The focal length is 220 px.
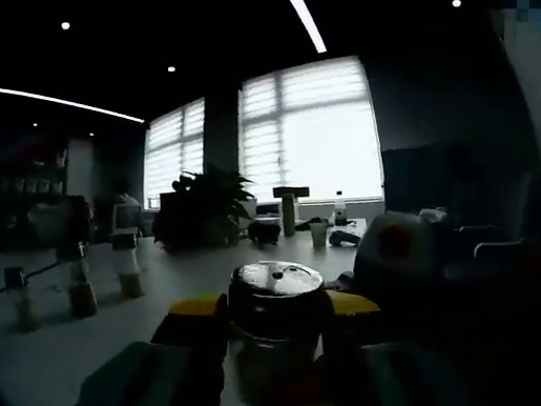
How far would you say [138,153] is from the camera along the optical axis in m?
3.895

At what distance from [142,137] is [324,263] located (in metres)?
4.558

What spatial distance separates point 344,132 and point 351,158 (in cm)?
31.4

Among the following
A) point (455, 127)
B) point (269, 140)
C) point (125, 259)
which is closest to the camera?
point (125, 259)

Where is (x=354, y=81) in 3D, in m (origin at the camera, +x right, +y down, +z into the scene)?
(0.984, -1.423, 2.178)

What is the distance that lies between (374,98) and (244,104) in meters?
1.729

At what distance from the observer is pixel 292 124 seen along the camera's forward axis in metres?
2.542

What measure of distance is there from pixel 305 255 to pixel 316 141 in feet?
6.477

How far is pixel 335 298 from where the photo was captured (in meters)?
0.097

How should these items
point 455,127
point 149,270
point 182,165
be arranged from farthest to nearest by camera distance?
point 182,165, point 455,127, point 149,270

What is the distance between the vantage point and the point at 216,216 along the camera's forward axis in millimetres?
943

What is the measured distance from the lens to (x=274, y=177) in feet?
8.704

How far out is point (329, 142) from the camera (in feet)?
7.730

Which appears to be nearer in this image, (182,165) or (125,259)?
(125,259)

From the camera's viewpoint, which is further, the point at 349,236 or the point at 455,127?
the point at 455,127

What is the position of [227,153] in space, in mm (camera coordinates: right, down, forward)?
(-578, -665, 2865)

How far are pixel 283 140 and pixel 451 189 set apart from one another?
1.947 meters

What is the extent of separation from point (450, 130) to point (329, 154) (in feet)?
4.639

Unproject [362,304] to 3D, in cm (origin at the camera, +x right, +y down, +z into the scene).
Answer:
(4.1, 4.5, 8.4)

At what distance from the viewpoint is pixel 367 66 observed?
2029 millimetres

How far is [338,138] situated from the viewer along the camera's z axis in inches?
90.67

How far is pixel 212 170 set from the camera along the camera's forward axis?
996 millimetres

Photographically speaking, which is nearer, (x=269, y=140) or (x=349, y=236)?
(x=349, y=236)
